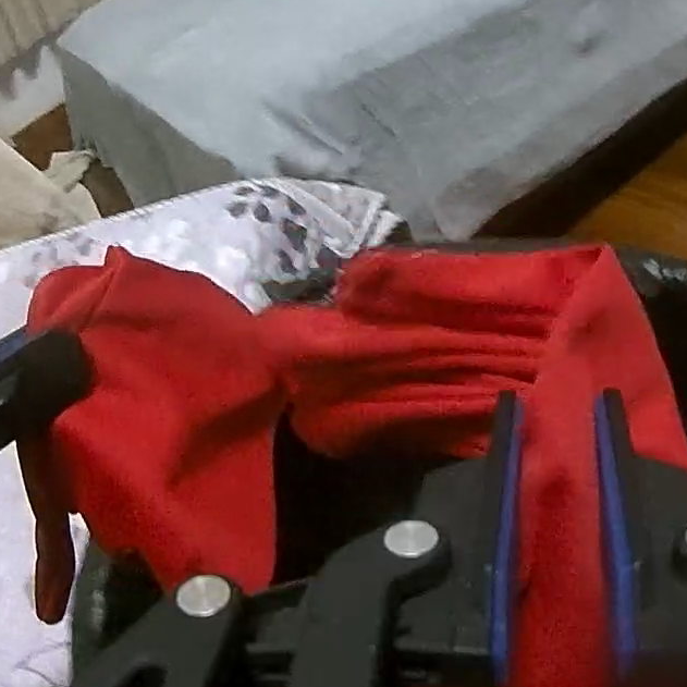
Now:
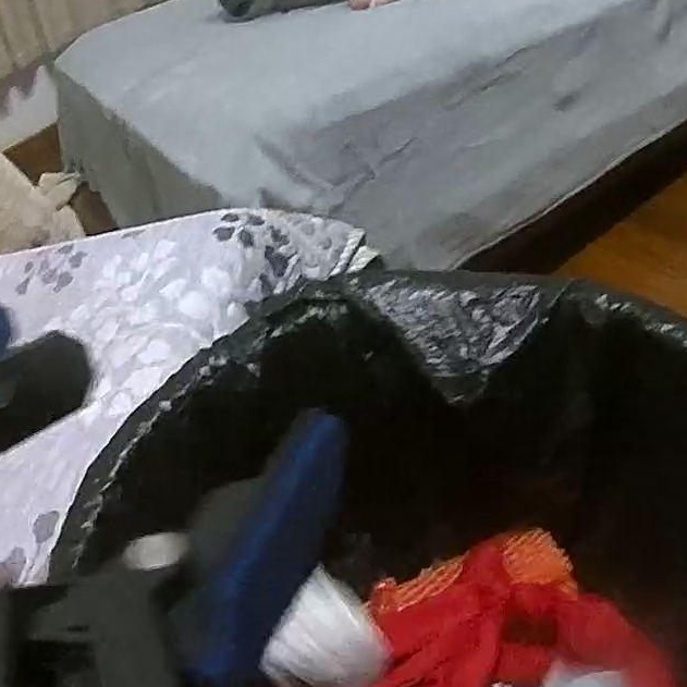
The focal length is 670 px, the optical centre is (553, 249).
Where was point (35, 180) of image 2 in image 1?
[43, 162]
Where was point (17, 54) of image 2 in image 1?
[19, 37]
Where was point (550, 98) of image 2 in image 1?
[568, 46]
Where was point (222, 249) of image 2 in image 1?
[237, 226]
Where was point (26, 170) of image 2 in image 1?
[32, 154]
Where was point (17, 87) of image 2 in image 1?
[22, 69]
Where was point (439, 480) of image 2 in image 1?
hidden
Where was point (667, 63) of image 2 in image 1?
out of view
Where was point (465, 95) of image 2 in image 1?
[482, 45]
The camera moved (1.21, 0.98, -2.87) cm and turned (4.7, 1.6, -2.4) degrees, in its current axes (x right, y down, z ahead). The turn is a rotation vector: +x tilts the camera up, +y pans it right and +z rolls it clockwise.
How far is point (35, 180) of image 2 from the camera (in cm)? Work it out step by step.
Match in image 1: (43, 162)
Lens distortion: too large to triangulate
Estimated depth ≈ 206.5 cm
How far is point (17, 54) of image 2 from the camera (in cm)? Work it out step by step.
Match in image 1: (19, 37)
Lens distortion: too large to triangulate
Estimated depth ≈ 184.4 cm
